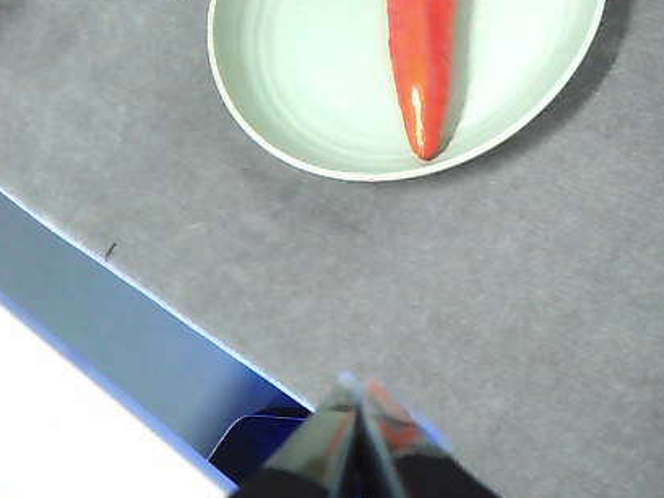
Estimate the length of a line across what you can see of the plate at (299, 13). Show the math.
Physical size: about 19.9 cm
Opposite edges: (208, 26), (596, 26)
Size in pixels = 596 - 208 = 388 px
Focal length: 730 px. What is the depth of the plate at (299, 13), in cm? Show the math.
Distance = focal length * physical size / size in pixels = 730 * 19.9 / 388 = 37.4 cm
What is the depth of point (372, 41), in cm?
38.4
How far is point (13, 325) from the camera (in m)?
0.396
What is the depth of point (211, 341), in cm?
37.1
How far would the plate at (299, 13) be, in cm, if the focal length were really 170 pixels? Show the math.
Distance = focal length * physical size / size in pixels = 170 * 19.9 / 388 = 8.7 cm
